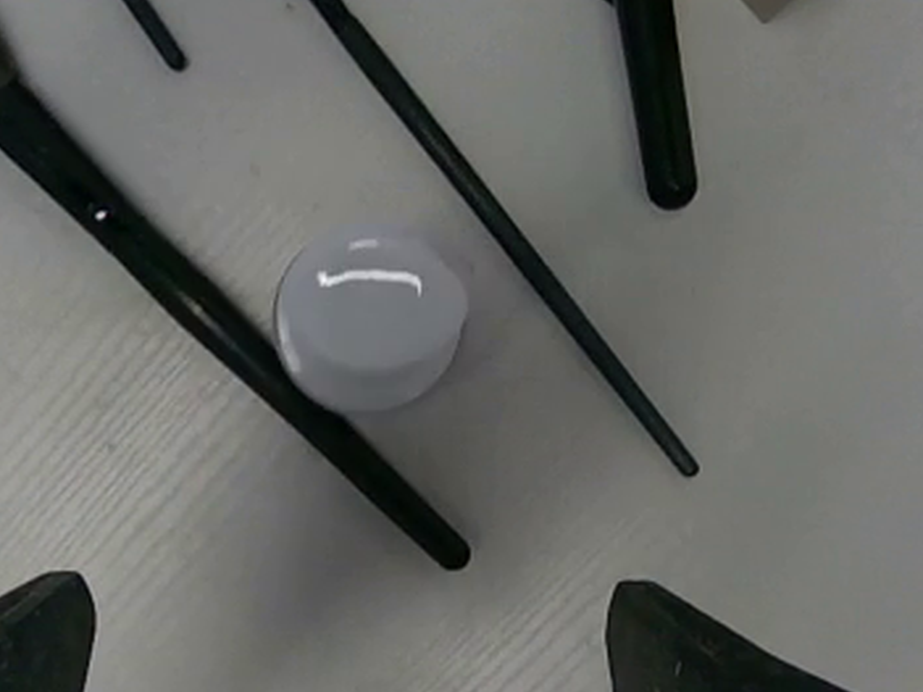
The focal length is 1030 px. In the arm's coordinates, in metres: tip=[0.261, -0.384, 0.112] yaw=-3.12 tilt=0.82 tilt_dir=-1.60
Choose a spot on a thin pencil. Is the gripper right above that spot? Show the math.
Thin pencil: at (464, 177)
Going straight down, the gripper lands at: (341, 534)
Error right in the picture ≈ 0.026 m
Error up in the picture ≈ 0.079 m
Picture right, in the arm's axes = (cos(yaw), sin(yaw)) = (cos(-3.12), sin(-3.12)) = (-1.000, -0.022)
Picture up, in the arm's axes = (-sin(yaw), cos(yaw)) = (0.022, -1.000)
Move = error right × picture right + error up × picture up = 0.026 × (-1.000, -0.022) + 0.079 × (0.022, -1.000) = (-0.024, -0.080) m
New position = tip + move = (0.261, -0.384) + (-0.024, -0.080) = (0.237, -0.464) m
Distance to move = √((-0.024)² + (-0.080)²) = 0.084 m
Lined up (within 0.02 m)? 0.084 ≥ 0.02, so no
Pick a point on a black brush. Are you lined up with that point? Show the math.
Black brush: at (122, 230)
Going straight down, the gripper lands at: (341, 534)
Error right in the picture ≈ -0.048 m
Error up in the picture ≈ 0.067 m
Picture right, in the arm's axes = (cos(yaw), sin(yaw)) = (cos(-3.12), sin(-3.12)) = (-1.000, -0.022)
Picture up, in the arm's axes = (-sin(yaw), cos(yaw)) = (0.022, -1.000)
Move = error right × picture right + error up × picture up = -0.048 × (-1.000, -0.022) + 0.067 × (0.022, -1.000) = (0.049, -0.066) m
New position = tip + move = (0.261, -0.384) + (0.049, -0.066) = (0.310, -0.450) m
Distance to move = √(0.049² + (-0.066)²) = 0.082 m
Lined up (within 0.02 m)? 0.082 ≥ 0.02, so no
